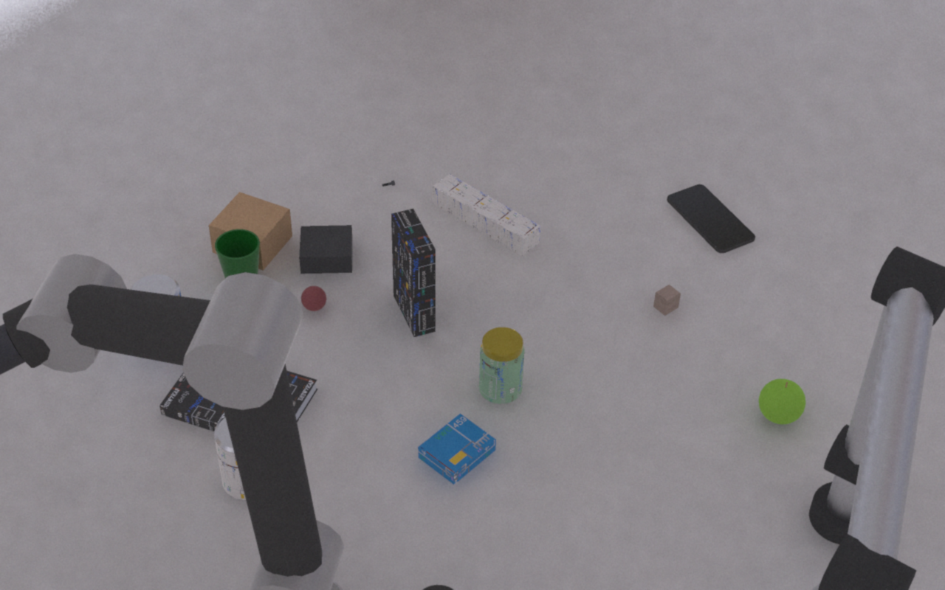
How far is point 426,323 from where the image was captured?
7.120 feet

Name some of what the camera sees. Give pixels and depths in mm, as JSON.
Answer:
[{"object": "box", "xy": [325, 249], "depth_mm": 2266}]

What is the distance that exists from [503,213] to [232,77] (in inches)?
25.72

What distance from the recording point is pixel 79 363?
165.2 centimetres

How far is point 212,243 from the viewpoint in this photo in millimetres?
2292

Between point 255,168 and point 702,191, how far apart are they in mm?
772

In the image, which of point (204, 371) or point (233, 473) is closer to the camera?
point (204, 371)

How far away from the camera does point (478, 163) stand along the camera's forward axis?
2.487 m

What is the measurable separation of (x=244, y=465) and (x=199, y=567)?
389 mm

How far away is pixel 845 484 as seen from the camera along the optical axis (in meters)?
1.863

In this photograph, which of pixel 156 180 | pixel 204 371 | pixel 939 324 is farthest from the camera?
pixel 156 180

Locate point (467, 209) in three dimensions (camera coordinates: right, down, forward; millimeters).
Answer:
(-8, -141, 2349)

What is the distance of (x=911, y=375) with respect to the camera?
4.975ft

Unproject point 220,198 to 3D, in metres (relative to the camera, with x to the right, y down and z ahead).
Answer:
(-0.427, -0.163, 2.406)

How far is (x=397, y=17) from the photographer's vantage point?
280.7cm

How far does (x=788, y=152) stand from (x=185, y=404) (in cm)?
116.2

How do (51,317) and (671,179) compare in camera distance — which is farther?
(671,179)

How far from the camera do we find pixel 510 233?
2305 mm
